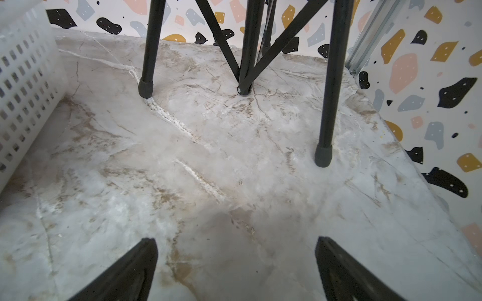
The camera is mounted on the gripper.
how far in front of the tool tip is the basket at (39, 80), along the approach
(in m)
0.124 meters
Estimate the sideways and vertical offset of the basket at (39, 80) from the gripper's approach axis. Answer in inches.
Left by 8.2 inches, up by 2.7 inches
